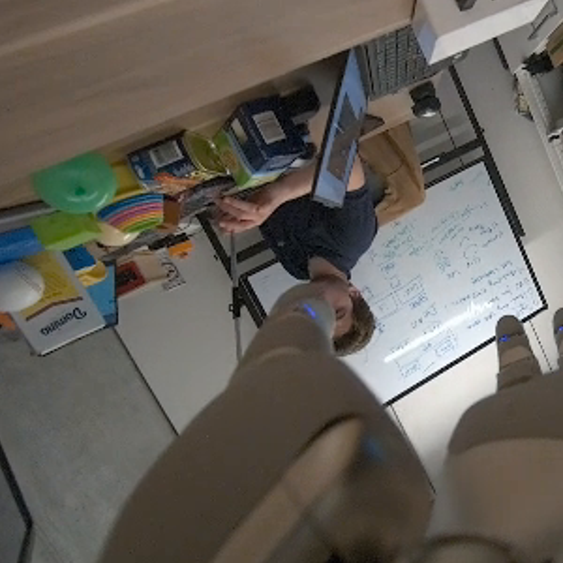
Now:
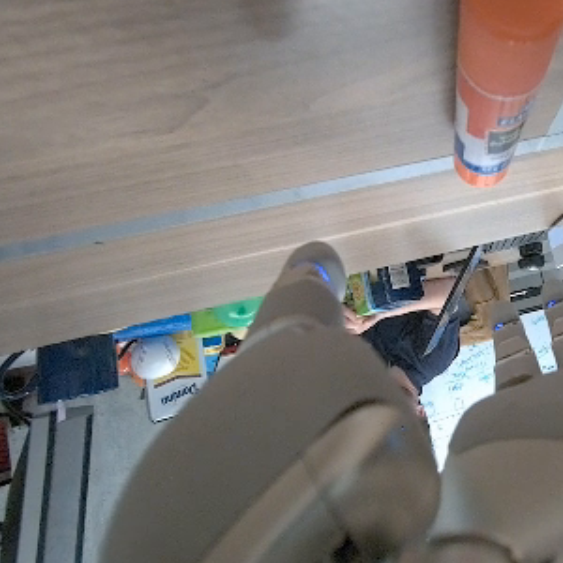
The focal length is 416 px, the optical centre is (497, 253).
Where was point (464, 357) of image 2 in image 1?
[388, 236]
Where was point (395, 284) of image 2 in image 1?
[267, 138]
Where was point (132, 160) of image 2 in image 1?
out of view
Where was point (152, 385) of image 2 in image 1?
[22, 319]
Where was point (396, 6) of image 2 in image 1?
out of view
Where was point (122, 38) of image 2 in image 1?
out of view
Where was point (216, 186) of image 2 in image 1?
out of view
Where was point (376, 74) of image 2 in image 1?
out of view
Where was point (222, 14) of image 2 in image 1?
out of view
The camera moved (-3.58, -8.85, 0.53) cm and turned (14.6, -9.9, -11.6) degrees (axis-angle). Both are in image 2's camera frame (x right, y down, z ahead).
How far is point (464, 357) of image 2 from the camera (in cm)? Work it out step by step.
Same point in image 1: (388, 236)
Lens distortion: small, but non-square pixels can throw off triangulation
Depth by eye ≈ 198.9 cm
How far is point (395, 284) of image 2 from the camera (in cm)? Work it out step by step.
Same point in image 1: (267, 138)
Lens distortion: small, but non-square pixels can throw off triangulation
Depth by eye ≈ 67.0 cm
